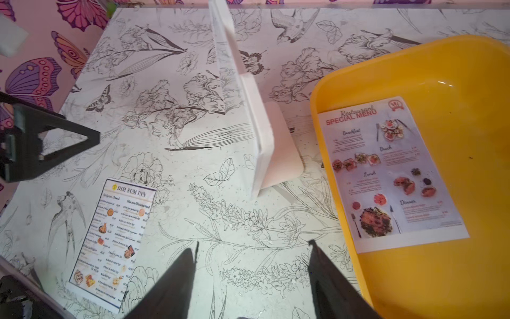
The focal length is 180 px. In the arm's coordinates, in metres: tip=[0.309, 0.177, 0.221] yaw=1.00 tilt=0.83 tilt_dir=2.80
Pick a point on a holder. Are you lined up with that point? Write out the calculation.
Holder: at (251, 114)
Going straight down, the gripper lands at: (282, 235)
Gap right in the picture ≈ -0.001 m
Gap up in the picture ≈ 0.081 m
Picture right, in the arm's axes = (cos(yaw), sin(yaw)) = (cos(1.00), sin(1.00)) = (0.540, 0.841)
Picture up, in the arm's axes = (-sin(yaw), cos(yaw)) = (-0.841, 0.540)
Move = gap right × picture right + gap up × picture up = -0.001 × (0.540, 0.841) + 0.081 × (-0.841, 0.540) = (-0.069, 0.043) m
Target = tip + move = (0.309, 0.177) + (-0.069, 0.043) = (0.240, 0.220) m
Distance to move = √((-0.069)² + 0.043²) = 0.081 m
Lined up (within 0.02 m)? 0.081 ≥ 0.02, so no
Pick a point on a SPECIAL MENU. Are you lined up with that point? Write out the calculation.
SPECIAL MENU: at (386, 171)
Going straight down, the gripper lands at: (282, 235)
Gap right in the picture ≈ 0.164 m
Gap up in the picture ≈ 0.090 m
Picture right, in the arm's axes = (cos(yaw), sin(yaw)) = (cos(1.00), sin(1.00)) = (0.540, 0.841)
Picture up, in the arm's axes = (-sin(yaw), cos(yaw)) = (-0.841, 0.540)
Move = gap right × picture right + gap up × picture up = 0.164 × (0.540, 0.841) + 0.090 × (-0.841, 0.540) = (0.013, 0.187) m
Target = tip + move = (0.309, 0.177) + (0.013, 0.187) = (0.322, 0.364) m
Distance to move = √(0.013² + 0.187²) = 0.187 m
Lined up (within 0.02 m)? 0.187 ≥ 0.02, so no
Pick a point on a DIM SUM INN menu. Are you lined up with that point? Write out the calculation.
DIM SUM INN menu: at (113, 240)
Going straight down, the gripper lands at: (282, 235)
Gap right in the picture ≈ -0.338 m
Gap up in the picture ≈ -0.015 m
Picture right, in the arm's axes = (cos(yaw), sin(yaw)) = (cos(1.00), sin(1.00)) = (0.540, 0.841)
Picture up, in the arm's axes = (-sin(yaw), cos(yaw)) = (-0.841, 0.540)
Move = gap right × picture right + gap up × picture up = -0.338 × (0.540, 0.841) + (-0.015) × (-0.841, 0.540) = (-0.170, -0.292) m
Target = tip + move = (0.309, 0.177) + (-0.170, -0.292) = (0.139, -0.115) m
Distance to move = √((-0.170)² + (-0.292)²) = 0.338 m
Lined up (within 0.02 m)? 0.338 ≥ 0.02, so no
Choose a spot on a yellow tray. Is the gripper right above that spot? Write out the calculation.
Yellow tray: at (441, 69)
Going straight down, the gripper lands at: (282, 235)
Gap right in the picture ≈ 0.260 m
Gap up in the picture ≈ 0.231 m
Picture right, in the arm's axes = (cos(yaw), sin(yaw)) = (cos(1.00), sin(1.00)) = (0.540, 0.841)
Picture up, in the arm's axes = (-sin(yaw), cos(yaw)) = (-0.841, 0.540)
Move = gap right × picture right + gap up × picture up = 0.260 × (0.540, 0.841) + 0.231 × (-0.841, 0.540) = (-0.054, 0.343) m
Target = tip + move = (0.309, 0.177) + (-0.054, 0.343) = (0.255, 0.520) m
Distance to move = √((-0.054)² + 0.343²) = 0.347 m
Lined up (within 0.02 m)? 0.347 ≥ 0.02, so no
